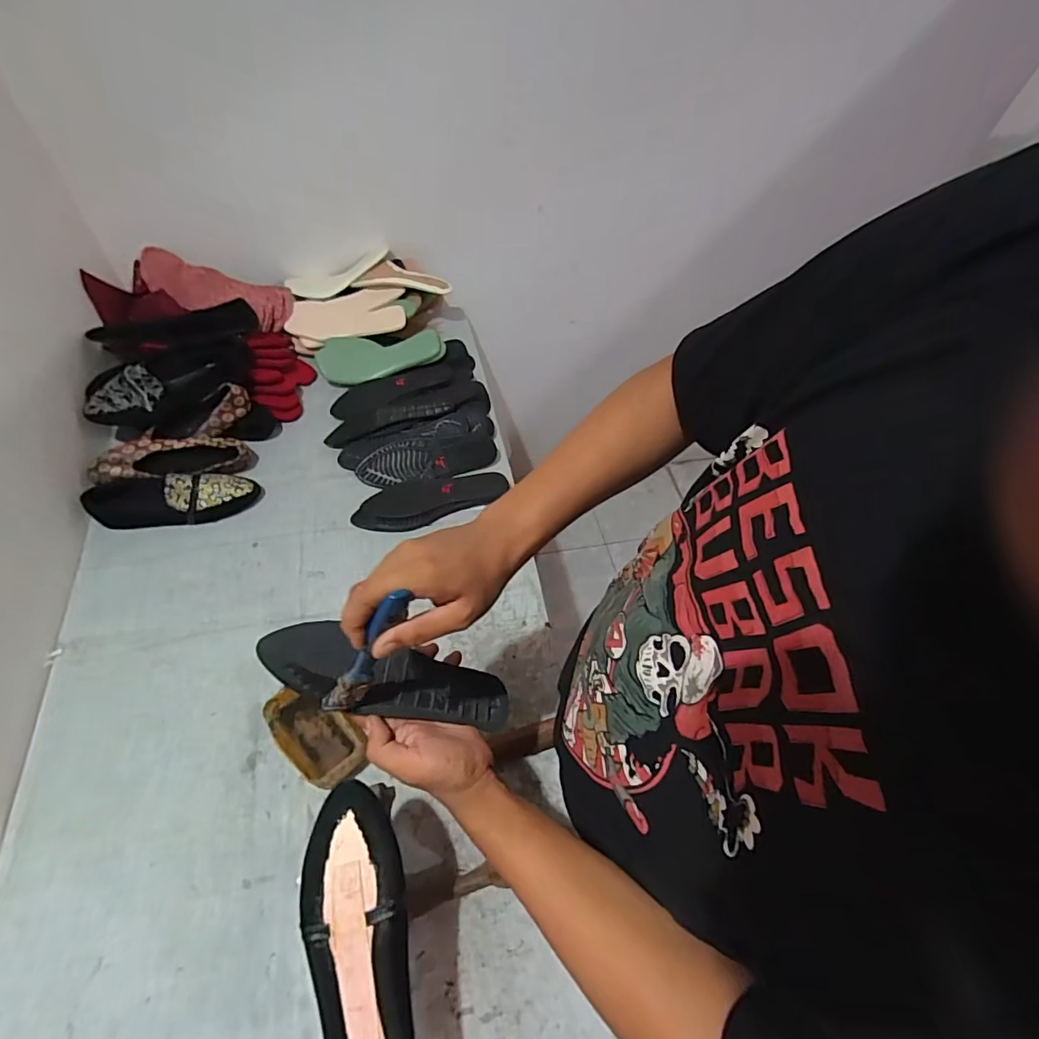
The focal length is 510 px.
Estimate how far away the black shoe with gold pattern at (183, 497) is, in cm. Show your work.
Edges: (83, 508), (264, 493)
True size across the line of sight ≈ 28.9 cm
Apparent size = √((264 − 83)² + (508 − 493)²) = 182 px
Depth = focal length × true size / apparent size = 510 × 28.9 / 182 = 81.0 cm
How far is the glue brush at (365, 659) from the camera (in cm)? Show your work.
Edges: (407, 590), (334, 711)
True size across the line of sight ≈ 10.7 cm
Apparent size = √((407 − 334)² + (711 − 590)²) = 141 px
Depth = focal length × true size / apparent size = 510 × 10.7 / 141 = 38.7 cm
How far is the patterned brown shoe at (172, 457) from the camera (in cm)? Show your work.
Edges: (88, 468), (257, 456)
True size across the line of sight ≈ 28.2 cm
Apparent size = √((257 − 88)² + (468 − 456)²) = 169 px
Depth = focal length × true size / apparent size = 510 × 28.2 / 169 = 85.1 cm
